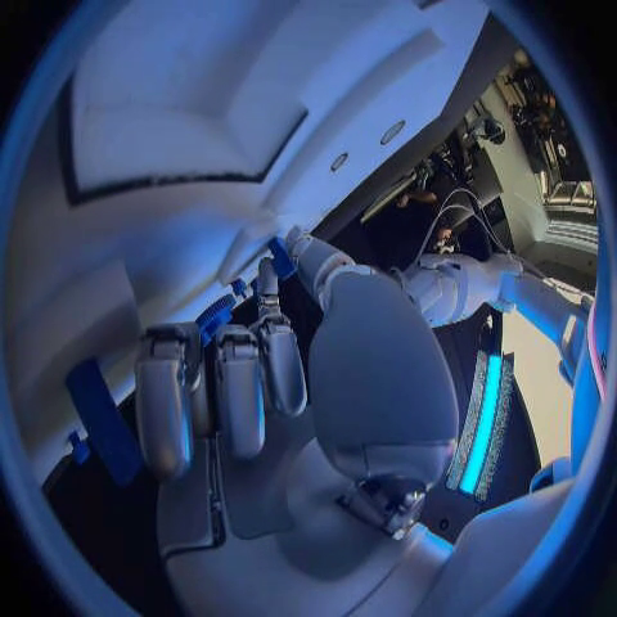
Input: Distance to pixel (291, 224) exceeds distance to pixel (161, 316) by how much? I need it in centimetres. Leave out the unit.
Output: 4.1
Input: Say which is more distant from the camera: pixel (305, 221) or pixel (298, 193).
Output: pixel (305, 221)
Input: Let me know whether pixel (250, 244) is farther from the camera than 20 cm. (Y/N)
Output: N
Input: Please give distance of pixel (250, 244) from pixel (291, 224). I need it in centimetres. Leave out the unit.
Output: 4.5
Input: How far does pixel (237, 261) lie from the point of view of this shot? I need it in centimetres. Leave out the unit.
Output: 11.2
